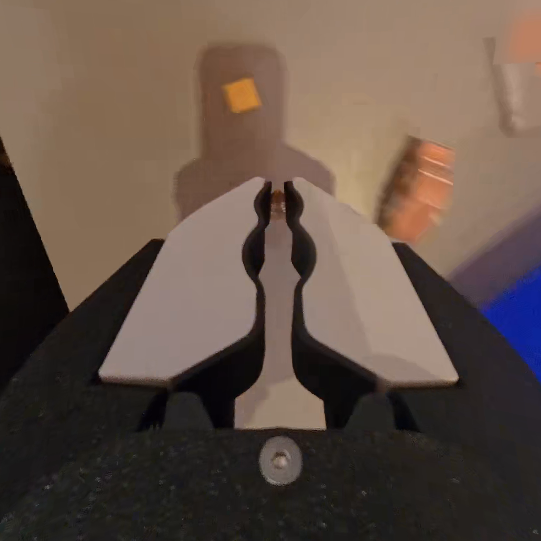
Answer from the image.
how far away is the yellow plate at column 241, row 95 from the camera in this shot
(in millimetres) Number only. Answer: 203
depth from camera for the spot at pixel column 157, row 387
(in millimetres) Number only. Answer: 67
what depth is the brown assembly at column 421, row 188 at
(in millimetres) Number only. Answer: 179
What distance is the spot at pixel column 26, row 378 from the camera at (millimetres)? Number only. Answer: 68
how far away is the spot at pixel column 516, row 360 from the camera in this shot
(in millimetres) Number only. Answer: 70
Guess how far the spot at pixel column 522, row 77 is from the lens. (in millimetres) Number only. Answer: 188
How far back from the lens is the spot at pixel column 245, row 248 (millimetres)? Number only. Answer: 93
